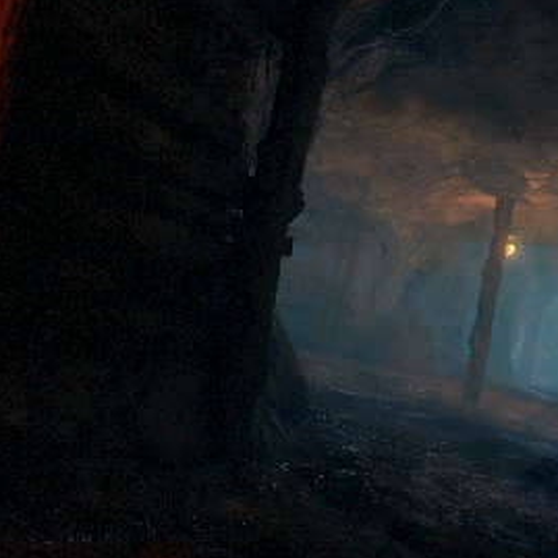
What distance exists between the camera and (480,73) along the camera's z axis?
905 cm

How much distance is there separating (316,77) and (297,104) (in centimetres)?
24

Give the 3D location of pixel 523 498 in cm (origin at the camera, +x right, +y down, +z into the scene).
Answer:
(200, 178, 593)

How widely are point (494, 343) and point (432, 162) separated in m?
13.1

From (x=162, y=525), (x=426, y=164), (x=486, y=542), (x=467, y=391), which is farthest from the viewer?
(x=467, y=391)

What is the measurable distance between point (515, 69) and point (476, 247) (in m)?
15.6

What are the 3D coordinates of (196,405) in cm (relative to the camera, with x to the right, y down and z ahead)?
(-56, 81, 443)

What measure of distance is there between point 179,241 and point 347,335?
17.7m

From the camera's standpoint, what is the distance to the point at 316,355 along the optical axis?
17.7m

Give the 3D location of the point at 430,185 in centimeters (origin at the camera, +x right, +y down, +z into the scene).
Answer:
(356, -230, 1603)

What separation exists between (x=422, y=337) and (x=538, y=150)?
10706 millimetres

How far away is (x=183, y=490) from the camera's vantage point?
3984mm

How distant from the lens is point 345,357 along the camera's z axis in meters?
19.2

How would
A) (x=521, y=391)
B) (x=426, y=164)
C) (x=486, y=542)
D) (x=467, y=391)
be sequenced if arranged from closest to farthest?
(x=486, y=542) → (x=426, y=164) → (x=467, y=391) → (x=521, y=391)

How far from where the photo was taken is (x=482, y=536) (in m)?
4.55

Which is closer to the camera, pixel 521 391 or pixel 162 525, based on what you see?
pixel 162 525

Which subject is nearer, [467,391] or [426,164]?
[426,164]

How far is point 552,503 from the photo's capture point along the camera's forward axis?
6267 mm

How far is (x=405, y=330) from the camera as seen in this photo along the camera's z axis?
2161cm

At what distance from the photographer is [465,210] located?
62.1ft

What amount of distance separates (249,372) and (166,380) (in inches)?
23.6

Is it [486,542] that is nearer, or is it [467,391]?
[486,542]

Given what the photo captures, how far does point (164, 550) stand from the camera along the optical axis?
260 centimetres
